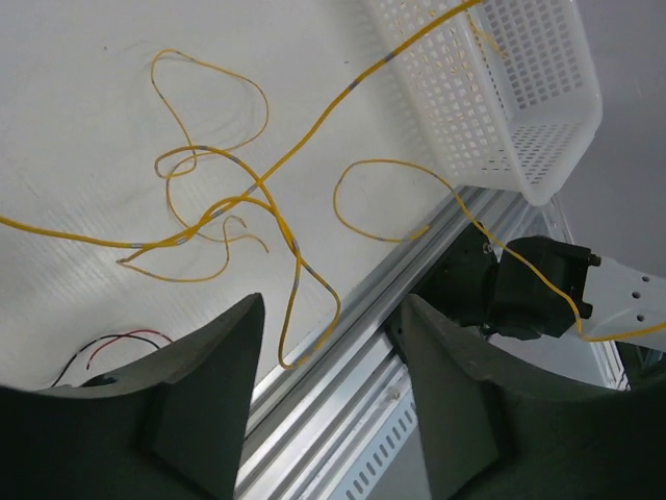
> Say the depth of point (230, 25).
32.3 cm
> If you stretched a string from point (577, 214) straight to point (454, 49), how long would it be?
39.4 cm
> Say how far point (230, 25) is from point (502, 91).
38.5 cm
> Please report how much more distance separates the camera from point (577, 214) than from point (442, 192).
13.4 cm
> Point (454, 49) — depth?
36.1 cm
> What is the distance between the camera and point (282, 89)?
35.0 cm
> If you stretched a string from point (449, 361) straight to point (442, 192), how long would it be?
42.0 cm
